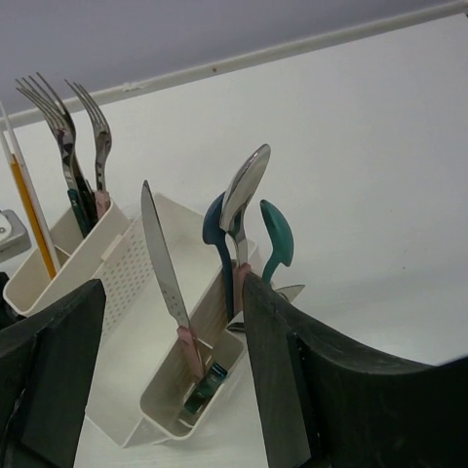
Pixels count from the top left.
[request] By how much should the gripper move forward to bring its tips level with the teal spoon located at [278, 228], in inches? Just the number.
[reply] 2.6
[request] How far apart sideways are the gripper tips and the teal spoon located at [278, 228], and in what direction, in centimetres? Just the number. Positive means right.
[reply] 5.9
